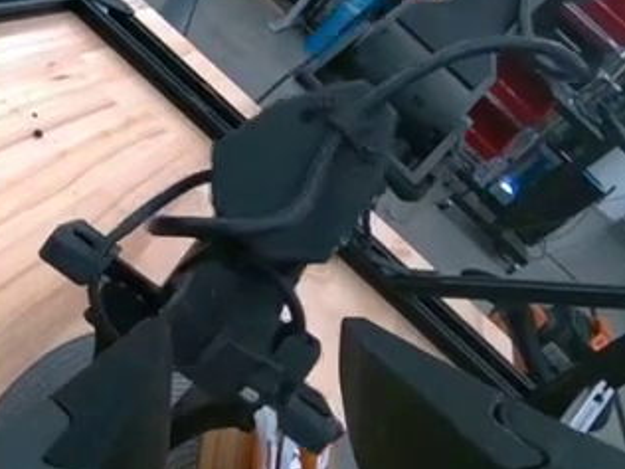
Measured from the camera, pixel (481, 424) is 7.2 centimetres away.
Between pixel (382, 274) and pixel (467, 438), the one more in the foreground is pixel (467, 438).
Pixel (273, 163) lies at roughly 25.6 centimetres from the camera.
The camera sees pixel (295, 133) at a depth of 25.6 centimetres.
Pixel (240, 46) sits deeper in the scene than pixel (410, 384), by 349.2 centimetres.
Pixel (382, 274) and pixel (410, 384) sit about 69.7 centimetres from each other.
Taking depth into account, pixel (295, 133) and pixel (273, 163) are 1.4 centimetres apart.
